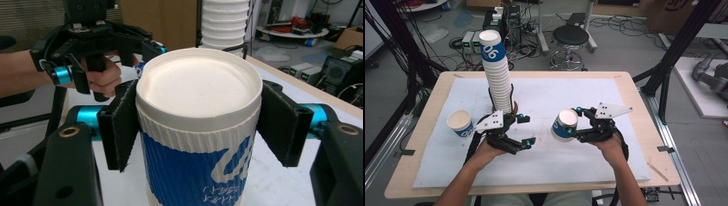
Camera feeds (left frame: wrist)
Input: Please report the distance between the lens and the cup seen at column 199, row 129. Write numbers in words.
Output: Seven centimetres
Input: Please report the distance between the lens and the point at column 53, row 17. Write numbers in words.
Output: Two hundred eleven centimetres
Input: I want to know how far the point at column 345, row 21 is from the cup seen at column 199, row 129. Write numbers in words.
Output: Three hundred fifty centimetres
